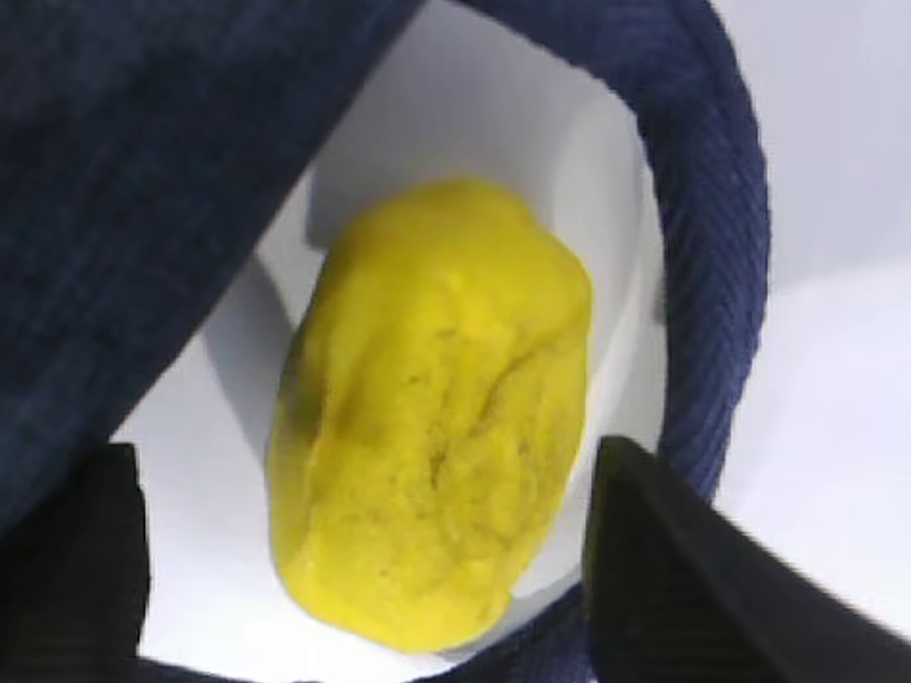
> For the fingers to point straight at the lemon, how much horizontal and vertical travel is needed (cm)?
0.9 centimetres right, then 1.1 centimetres up
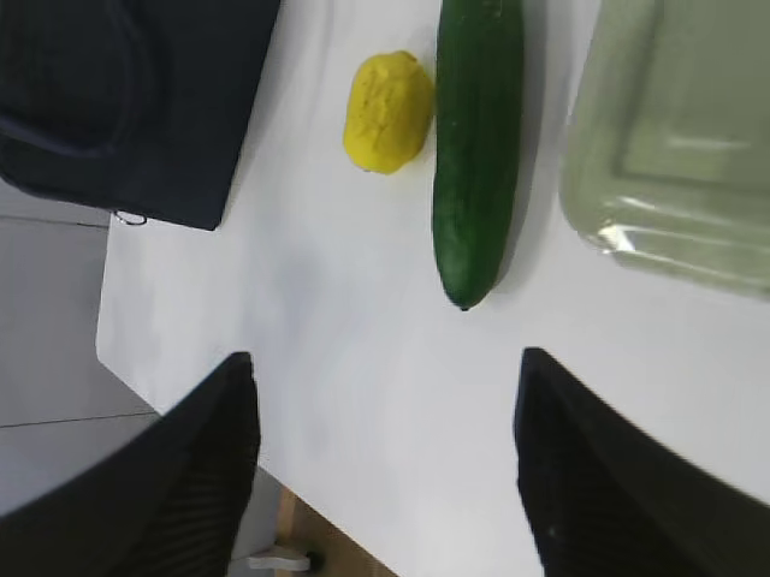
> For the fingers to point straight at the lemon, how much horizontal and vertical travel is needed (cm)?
1.0 centimetres right, then 2.4 centimetres up
